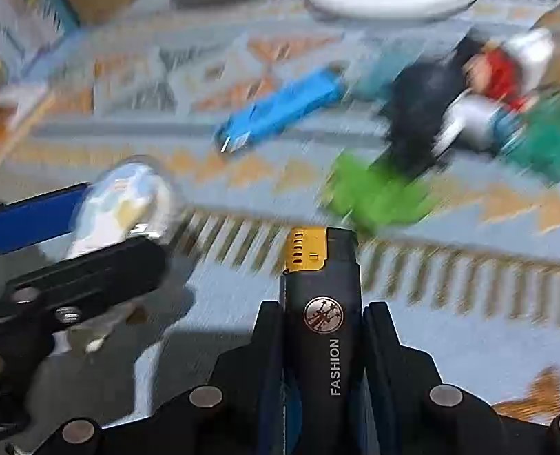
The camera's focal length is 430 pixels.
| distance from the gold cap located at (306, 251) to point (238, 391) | 2.0 inches. |
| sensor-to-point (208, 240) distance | 8.4 inches. |
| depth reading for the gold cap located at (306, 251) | 4.9 inches. |
